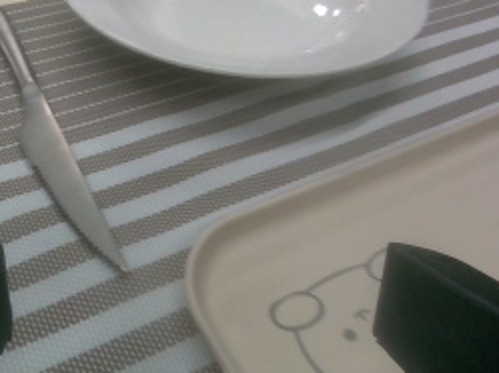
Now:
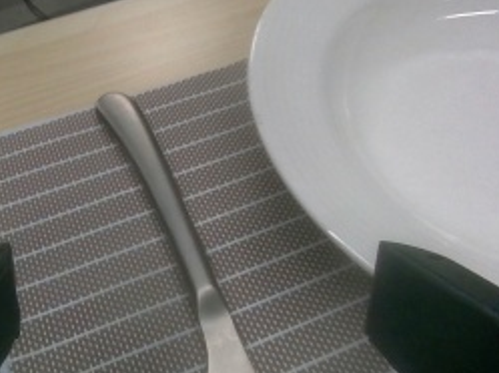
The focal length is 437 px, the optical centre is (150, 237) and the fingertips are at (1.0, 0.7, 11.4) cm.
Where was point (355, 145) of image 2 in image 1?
[138, 15]
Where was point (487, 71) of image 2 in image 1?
out of view
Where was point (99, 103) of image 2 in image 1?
out of view
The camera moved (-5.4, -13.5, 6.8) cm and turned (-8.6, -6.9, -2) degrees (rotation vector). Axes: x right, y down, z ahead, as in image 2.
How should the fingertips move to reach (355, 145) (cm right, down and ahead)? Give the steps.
Match in image 1: (138, 15)
Lens distortion: small
Without the rotation = (138, 15) rotated by (8.6, 6.9, 2) degrees = (202, -76)
Parallax in y = -76 - 145 = -221 px
Pixels from centre = -76 - 237 = -313 px
Depth = (focal length · move down - pixels from centre · move ahead) / parallax = (437 · (-13.5) - (-313) · 6.8) / (-221) = (-5899.5 - (-2128.4)) / (-221) = -3771.1 / (-221) = 17.1 cm
Right of the camera = (x - centre x) · depth / focal length = (355 - 150) · 17.1 / 437 = 8.0 cm
Down from the camera = (y - centre y) · depth / focal length = (145 - 237) · 17.1 / 437 = -3.6 cm
From the fingertips = (right, down, depth) - fingertips = (8.0, -3.6, 17.1) - (1.0, 0.7, 11.4) = (7.0, -4.3, 5.7) cm
Would closing now pinch that exact spot? no
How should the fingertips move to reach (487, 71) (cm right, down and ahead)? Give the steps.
Match in image 1: out of view, so can't triangulate
Depth ≈ 19.3 cm
Right of the camera ≈ 15.1 cm
Down from the camera ≈ -7.4 cm
From the fingertips = (right, down, depth) - fingertips = (15.1, -7.4, 19.3) - (1.0, 0.7, 11.4) = (14.1, -8.1, 7.9) cm
Would closing now pinch that exact spot? no
